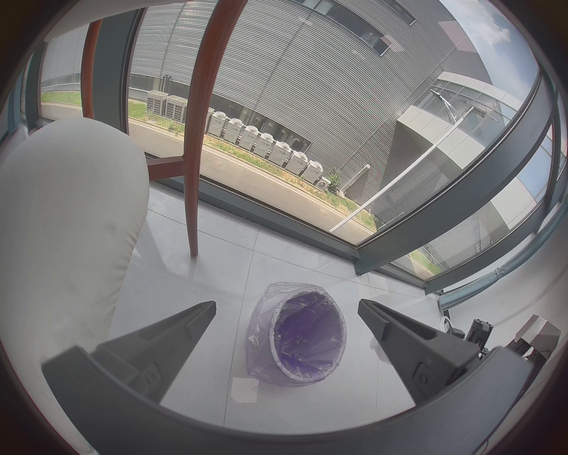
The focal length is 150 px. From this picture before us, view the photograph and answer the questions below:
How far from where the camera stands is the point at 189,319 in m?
0.065

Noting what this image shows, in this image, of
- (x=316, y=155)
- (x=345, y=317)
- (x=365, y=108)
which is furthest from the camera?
(x=345, y=317)

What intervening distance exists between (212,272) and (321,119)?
0.613m

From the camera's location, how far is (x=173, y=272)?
42.5 cm

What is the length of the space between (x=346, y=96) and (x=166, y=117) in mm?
618

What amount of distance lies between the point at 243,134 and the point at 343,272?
82.4 centimetres

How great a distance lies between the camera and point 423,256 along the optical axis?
1.028 m

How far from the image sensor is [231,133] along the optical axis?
1.536 feet

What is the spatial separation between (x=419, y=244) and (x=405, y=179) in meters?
0.326

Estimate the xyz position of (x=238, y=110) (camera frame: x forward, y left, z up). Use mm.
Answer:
(404, 142, 373)

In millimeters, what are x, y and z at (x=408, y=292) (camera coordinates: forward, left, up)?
(1149, -1190, -612)

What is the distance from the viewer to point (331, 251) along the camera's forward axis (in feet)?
2.747

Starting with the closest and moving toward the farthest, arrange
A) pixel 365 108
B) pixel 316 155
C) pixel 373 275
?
pixel 365 108 < pixel 316 155 < pixel 373 275

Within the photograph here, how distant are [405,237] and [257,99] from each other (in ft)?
2.846

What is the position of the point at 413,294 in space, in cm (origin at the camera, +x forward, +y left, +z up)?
(119.4, -131.7, -67.2)

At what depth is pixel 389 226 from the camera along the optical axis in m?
0.754

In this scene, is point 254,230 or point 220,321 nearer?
point 220,321

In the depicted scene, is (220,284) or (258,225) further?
(258,225)

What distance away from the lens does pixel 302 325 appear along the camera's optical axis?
1.301 ft

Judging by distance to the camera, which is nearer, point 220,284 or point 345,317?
point 220,284

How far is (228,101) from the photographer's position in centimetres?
38.1

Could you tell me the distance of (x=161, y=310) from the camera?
1.148 feet

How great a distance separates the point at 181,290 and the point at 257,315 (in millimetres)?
287
